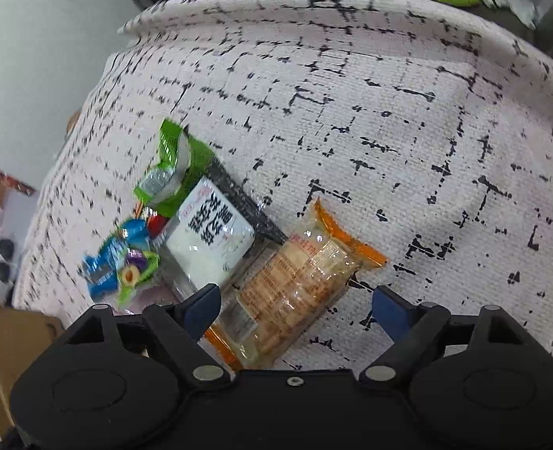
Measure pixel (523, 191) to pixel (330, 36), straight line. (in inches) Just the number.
6.3
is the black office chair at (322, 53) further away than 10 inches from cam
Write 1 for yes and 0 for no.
Not in frame.
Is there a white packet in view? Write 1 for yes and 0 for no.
1
